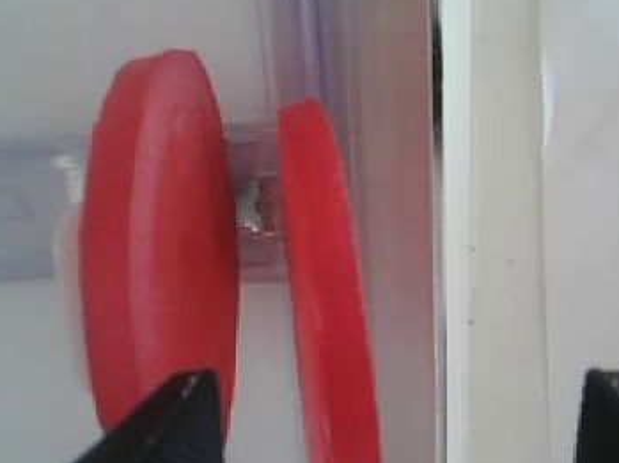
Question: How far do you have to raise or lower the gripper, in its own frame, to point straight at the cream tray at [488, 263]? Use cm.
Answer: 2.1 centimetres down

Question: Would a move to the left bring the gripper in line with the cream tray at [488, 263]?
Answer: No

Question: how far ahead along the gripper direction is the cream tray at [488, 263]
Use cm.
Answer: Approx. 9.1 centimetres

